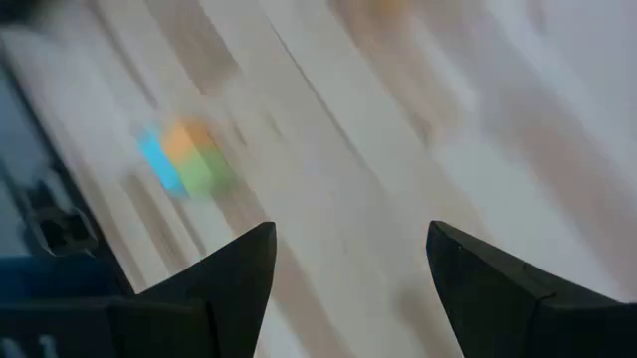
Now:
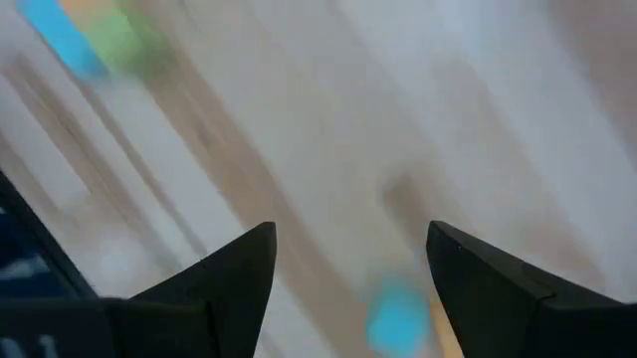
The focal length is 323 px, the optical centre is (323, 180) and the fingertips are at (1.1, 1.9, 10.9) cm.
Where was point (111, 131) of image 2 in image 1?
[191, 235]
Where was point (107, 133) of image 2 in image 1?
[188, 236]
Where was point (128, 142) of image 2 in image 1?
[202, 244]
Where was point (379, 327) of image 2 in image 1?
out of view
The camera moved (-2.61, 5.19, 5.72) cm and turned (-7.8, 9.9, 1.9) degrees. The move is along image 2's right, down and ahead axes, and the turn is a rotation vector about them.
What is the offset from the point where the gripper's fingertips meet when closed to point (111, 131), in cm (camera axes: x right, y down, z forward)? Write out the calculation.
Same point in image 1: (191, 235)
Lens distortion: small
With the camera's turn undone = (191, 235) rotated by (7.8, -9.9, -1.9) degrees = (124, 199)
Disparity in y = 199 - 131 = 68 px
Pixels from centre = 199 - 180 = 19 px
Depth = (focal length · move down - pixels from centre · move ahead) / disparity = (323 · 5.19 - 19 · 5.72) / 68 = (1676.37 - 108.68) / 68 = 1567.69 / 68 = 23.1 cm
Right of the camera ≈ -15.3 cm
Down from the camera ≈ -3.6 cm
Offset = (right, down, depth) - fingertips = (-15.3, -3.6, 23.1) - (1.1, 1.9, 10.9) = (-16.4, -5.5, 12.2) cm
Between the fingers? no
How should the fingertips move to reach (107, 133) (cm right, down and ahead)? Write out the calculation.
Same point in image 1: (188, 236)
Lens distortion: small
With the camera's turn undone = (188, 236) rotated by (7.8, -9.9, -1.9) degrees = (121, 200)
Disparity in y = 200 - 133 = 67 px
Pixels from centre = 200 - 180 = 20 px
Depth = (focal length · move down - pixels from centre · move ahead) / disparity = (323 · 5.19 - 20 · 5.72) / 67 = (1676.37 - 114.4) / 67 = 1561.97 / 67 = 23.3 cm
Right of the camera ≈ -15.7 cm
Down from the camera ≈ -3.5 cm
Offset = (right, down, depth) - fingertips = (-15.7, -3.5, 23.3) - (1.1, 1.9, 10.9) = (-16.8, -5.4, 12.4) cm
Between the fingers? no
